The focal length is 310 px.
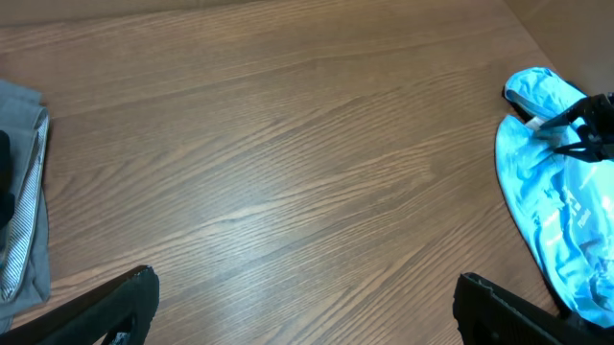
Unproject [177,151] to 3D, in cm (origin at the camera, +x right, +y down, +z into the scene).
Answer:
(-18.8, -3.1, 44.9)

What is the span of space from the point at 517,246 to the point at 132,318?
0.646 metres

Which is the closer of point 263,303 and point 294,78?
point 263,303

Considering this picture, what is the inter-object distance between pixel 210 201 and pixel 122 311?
1.213ft

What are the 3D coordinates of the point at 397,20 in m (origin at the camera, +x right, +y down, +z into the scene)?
(0.202, -0.344, 0.699)

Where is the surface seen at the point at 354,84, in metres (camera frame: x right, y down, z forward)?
(0.088, -0.168, 0.591)

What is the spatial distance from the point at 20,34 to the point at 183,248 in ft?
1.297

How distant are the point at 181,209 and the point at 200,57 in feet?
0.859

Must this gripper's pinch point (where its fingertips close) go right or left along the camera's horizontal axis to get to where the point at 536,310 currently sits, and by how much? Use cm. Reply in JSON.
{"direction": "right", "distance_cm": 5.2}

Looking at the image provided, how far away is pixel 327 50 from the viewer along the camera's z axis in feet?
1.982

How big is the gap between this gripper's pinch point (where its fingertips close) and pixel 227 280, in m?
0.344

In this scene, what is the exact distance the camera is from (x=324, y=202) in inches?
19.08

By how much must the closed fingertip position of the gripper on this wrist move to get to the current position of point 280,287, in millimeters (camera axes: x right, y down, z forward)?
(-36, 121, 326)

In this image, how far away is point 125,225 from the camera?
39.5 cm

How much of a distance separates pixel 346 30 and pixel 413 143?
27.3cm

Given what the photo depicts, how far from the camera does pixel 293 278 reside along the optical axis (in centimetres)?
43.0

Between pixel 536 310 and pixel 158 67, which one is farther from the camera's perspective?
pixel 158 67

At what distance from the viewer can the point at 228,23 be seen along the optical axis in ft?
1.842

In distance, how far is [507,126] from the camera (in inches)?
25.47

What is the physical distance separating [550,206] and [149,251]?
68.7 centimetres

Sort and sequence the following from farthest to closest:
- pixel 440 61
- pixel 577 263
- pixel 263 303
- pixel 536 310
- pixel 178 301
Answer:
pixel 440 61
pixel 577 263
pixel 263 303
pixel 178 301
pixel 536 310

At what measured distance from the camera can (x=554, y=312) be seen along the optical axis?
0.529 m

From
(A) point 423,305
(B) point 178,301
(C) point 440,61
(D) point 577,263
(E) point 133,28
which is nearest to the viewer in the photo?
(B) point 178,301

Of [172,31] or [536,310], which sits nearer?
[536,310]

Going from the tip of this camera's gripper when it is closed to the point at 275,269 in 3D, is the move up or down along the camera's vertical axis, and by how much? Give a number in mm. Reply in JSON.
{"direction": "down", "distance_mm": 99}

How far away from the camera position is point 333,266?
45.1 centimetres

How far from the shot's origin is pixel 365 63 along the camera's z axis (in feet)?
2.033
